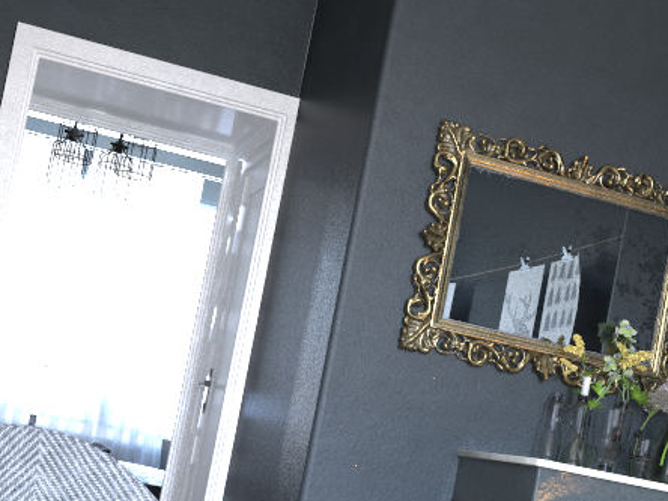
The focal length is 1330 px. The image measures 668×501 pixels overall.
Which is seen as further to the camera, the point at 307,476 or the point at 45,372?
the point at 45,372

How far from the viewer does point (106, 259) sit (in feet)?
32.0

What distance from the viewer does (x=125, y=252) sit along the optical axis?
9.86m

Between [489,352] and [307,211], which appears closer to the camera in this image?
[489,352]

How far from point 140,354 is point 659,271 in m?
5.76

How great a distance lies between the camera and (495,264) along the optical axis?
448 centimetres

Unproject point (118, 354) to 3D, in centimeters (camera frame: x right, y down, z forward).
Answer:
(-158, 76, 973)

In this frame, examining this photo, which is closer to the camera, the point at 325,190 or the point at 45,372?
the point at 325,190

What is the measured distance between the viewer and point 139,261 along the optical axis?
988 centimetres

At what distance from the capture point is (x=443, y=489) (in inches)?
172

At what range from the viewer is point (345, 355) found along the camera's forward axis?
4318mm

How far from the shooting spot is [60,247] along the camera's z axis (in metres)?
9.73

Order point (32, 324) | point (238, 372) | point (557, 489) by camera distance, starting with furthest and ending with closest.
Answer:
point (32, 324) > point (238, 372) > point (557, 489)

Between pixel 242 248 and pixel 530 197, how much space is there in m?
1.90

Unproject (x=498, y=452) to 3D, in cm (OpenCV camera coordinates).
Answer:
(55, 68, 444)

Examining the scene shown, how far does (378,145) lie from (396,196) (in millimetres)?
176

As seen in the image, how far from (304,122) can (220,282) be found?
4.01ft

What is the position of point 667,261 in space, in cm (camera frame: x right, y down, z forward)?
(116, 4, 467)

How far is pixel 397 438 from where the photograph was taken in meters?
4.34

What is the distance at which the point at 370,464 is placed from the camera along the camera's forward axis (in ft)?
14.1

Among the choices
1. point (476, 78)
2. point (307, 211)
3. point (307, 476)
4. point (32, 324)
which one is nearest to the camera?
point (307, 476)

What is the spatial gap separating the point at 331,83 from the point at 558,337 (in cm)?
131

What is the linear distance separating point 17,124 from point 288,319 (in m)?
1.30
